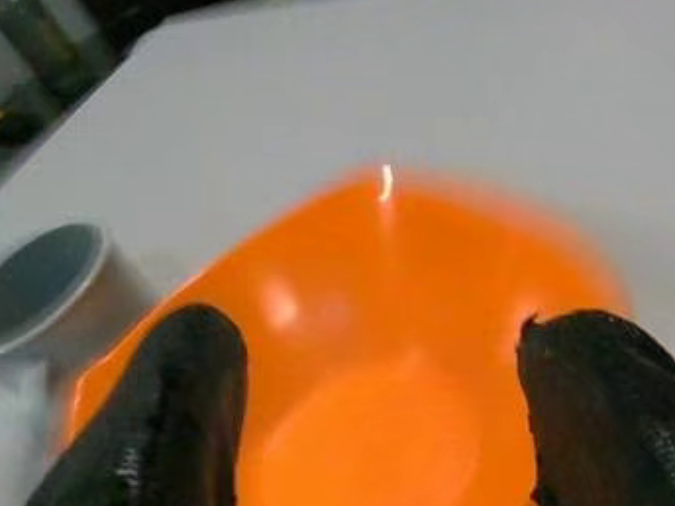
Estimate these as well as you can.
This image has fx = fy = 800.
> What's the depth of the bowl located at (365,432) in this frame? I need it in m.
About 0.301 metres from the camera.
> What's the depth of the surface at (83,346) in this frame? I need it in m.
About 0.322 metres from the camera.
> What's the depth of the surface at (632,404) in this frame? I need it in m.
About 0.071 metres from the camera.
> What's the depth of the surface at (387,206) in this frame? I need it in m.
About 0.316 metres from the camera.
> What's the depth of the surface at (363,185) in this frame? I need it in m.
About 0.322 metres from the camera.
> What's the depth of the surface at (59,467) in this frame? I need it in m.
About 0.065 metres from the camera.
